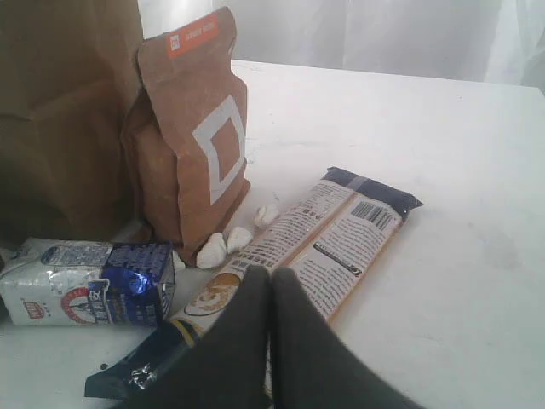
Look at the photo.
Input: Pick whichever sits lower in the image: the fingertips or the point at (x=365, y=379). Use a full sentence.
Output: In the image, the point at (x=365, y=379) appears lower than the fingertips.
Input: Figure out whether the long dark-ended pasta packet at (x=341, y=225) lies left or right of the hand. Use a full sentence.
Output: To reach the long dark-ended pasta packet at (x=341, y=225), the hand has to go right.
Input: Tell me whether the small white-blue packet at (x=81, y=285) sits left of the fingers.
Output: yes
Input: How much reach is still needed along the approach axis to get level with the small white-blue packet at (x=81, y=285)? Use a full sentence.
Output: The forward distance from the fingertips along the approach axis to the small white-blue packet at (x=81, y=285) is 13.2 cm.
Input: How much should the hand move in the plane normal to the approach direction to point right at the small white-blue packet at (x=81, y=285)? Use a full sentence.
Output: The alignment correction needed for the small white-blue packet at (x=81, y=285) in the gripper's own frame is 12.0 cm left and 8.2 cm down.
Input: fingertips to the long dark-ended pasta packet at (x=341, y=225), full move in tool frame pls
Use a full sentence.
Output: The fingertips will meet the long dark-ended pasta packet at (x=341, y=225) after a gripper-frame move of 6.3 cm right, 8.6 cm down and 22.6 cm forward.
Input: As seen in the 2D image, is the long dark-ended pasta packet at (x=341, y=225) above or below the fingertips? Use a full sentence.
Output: The long dark-ended pasta packet at (x=341, y=225) appears above the fingertips in the 2D image.
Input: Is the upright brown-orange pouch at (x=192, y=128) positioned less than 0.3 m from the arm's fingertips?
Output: yes
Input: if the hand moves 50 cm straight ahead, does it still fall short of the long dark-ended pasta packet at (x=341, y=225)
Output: no
